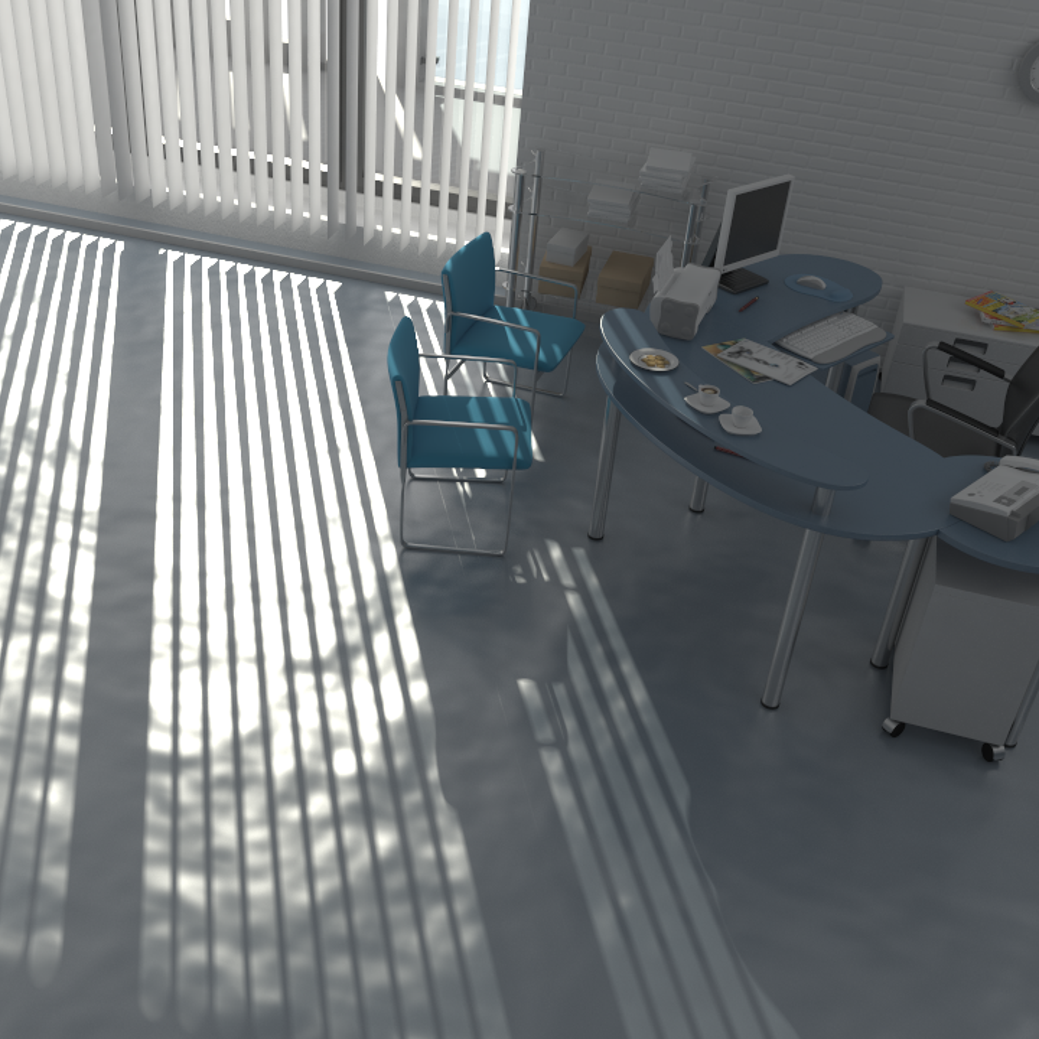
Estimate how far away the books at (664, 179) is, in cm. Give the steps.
Edges: (639, 177), (688, 180)
Real size ≈ 22.0 cm
Size in pixels = √((688 - 639)² + (180 - 177)²) = 49 px
Focal length ≈ 1280 px
Distance from the camera = focal length · real size / size in pixels = 1280 · 22.0 / 49 = 574.7 cm
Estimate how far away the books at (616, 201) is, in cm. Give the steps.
Edges: (586, 201), (637, 201)
Real size ≈ 23.6 cm
Size in pixels = 637 - 586 = 51 px
Distance from the camera = focal length · real size / size in pixels = 1280 · 23.6 / 51 = 592.3 cm
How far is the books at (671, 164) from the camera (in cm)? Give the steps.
Edges: (646, 160), (694, 163)
Real size ≈ 21.9 cm
Size in pixels = √((694 - 646)² + (163 - 160)²) = 48 px
Distance from the camera = focal length · real size / size in pixels = 1280 · 21.9 / 48 = 584.0 cm
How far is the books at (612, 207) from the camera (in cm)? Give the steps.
Edges: (587, 204), (636, 204)
Real size ≈ 22.9 cm
Size in pixels = 636 - 587 = 49 px
Distance from the camera = focal length · real size / size in pixels = 1280 · 22.9 / 49 = 598.2 cm
